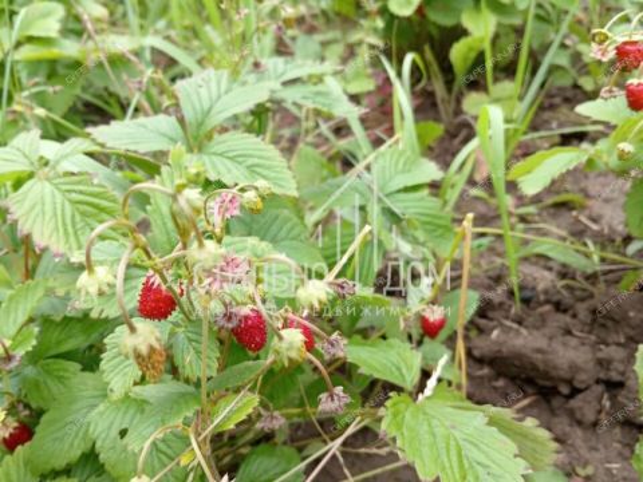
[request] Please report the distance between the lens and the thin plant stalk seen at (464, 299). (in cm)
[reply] Looks like 43.3 cm.
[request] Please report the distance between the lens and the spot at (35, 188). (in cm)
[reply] Looks like 39.7 cm.
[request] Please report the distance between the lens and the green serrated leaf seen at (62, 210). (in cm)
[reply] Looks like 39.2 cm.
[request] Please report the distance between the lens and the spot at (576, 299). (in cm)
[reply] Looks like 50.5 cm.
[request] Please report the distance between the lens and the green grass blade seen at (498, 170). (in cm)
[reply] Looks like 47.0 cm.
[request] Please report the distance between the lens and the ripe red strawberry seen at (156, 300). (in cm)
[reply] Looks like 33.4 cm.
